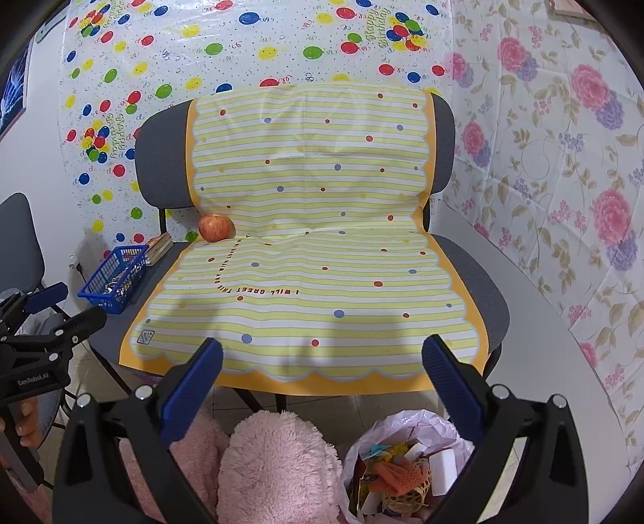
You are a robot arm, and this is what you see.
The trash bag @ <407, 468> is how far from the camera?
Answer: Depth: 34.4 centimetres.
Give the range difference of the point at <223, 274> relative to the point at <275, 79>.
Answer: Something like -8.1 centimetres.
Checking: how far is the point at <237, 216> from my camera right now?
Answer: Roughly 57.3 centimetres from the viewpoint.
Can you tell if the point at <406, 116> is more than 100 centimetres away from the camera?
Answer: No
